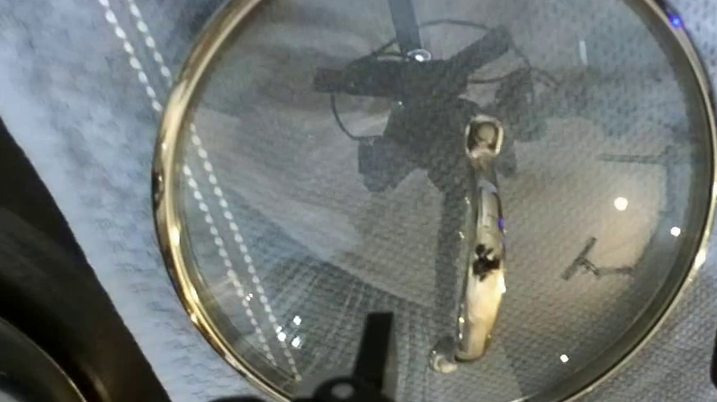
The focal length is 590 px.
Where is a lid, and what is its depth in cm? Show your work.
Position in the image: (389, 113)
Edges: (156, 209), (712, 209)
Apparent span = 712 - 156 = 556 px
Actual span: about 24.4 cm
Depth = focal length * actual span / apparent span = 590 * 24.4 / 556 = 25.9 cm
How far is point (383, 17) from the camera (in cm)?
22.4
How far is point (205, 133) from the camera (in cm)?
23.8
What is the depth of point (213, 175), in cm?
24.7
